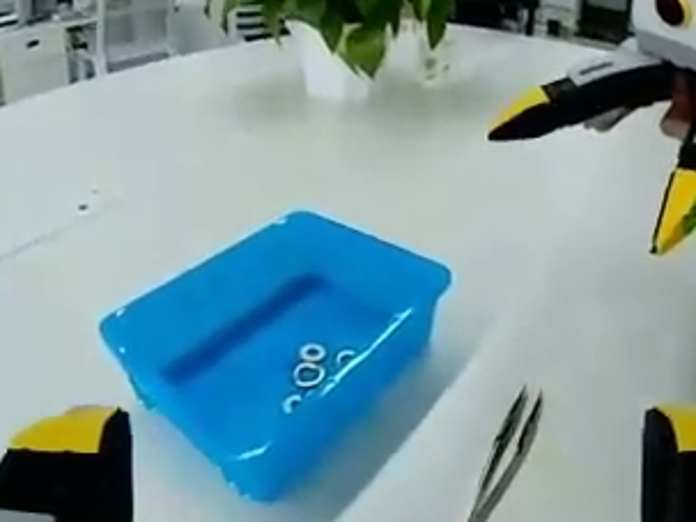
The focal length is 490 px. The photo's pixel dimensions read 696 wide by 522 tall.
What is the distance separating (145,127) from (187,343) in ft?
1.55

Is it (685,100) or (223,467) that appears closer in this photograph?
(223,467)

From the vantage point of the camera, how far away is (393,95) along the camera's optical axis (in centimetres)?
78.6

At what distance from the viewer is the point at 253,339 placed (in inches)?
11.89

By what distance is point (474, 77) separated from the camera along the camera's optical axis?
3.064 feet

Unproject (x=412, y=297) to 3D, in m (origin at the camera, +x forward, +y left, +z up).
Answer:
(0.301, -0.040, -0.023)

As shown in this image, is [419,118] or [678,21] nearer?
[678,21]

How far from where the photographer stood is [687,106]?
0.24m

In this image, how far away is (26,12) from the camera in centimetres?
227.8

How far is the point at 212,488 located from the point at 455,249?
10.52 inches

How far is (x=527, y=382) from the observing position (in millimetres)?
272

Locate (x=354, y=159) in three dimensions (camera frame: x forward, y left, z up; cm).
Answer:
(54.7, -0.7, 11.5)

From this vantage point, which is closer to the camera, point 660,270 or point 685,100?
point 685,100

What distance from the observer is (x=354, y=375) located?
0.23m

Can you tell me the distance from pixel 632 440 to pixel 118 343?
28.5 cm

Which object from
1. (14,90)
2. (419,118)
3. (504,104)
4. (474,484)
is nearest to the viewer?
(474,484)

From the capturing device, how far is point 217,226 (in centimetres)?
42.0

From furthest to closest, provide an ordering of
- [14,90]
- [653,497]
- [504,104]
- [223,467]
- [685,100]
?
[14,90] → [504,104] → [685,100] → [223,467] → [653,497]

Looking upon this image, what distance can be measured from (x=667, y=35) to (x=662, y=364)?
0.21 meters

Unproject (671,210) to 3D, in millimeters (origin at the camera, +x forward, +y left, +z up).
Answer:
(226, -180, 23)

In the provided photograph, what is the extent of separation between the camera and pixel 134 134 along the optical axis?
24.19 inches

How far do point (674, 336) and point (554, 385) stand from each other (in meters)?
0.12

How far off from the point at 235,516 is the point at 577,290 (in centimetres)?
28.5
